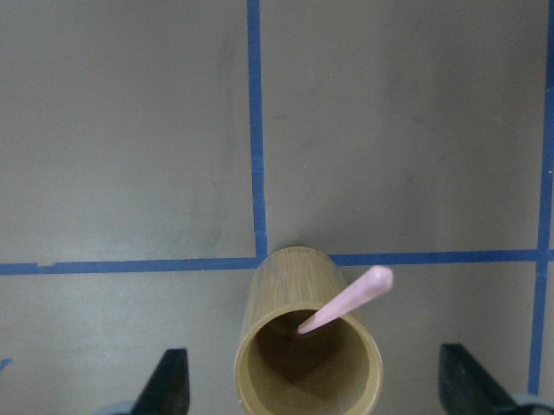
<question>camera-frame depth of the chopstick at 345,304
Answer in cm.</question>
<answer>16.6 centimetres or so.</answer>
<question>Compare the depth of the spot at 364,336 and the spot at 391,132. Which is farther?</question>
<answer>Farther: the spot at 391,132</answer>
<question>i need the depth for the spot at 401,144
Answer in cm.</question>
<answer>It's 33.1 centimetres away.</answer>
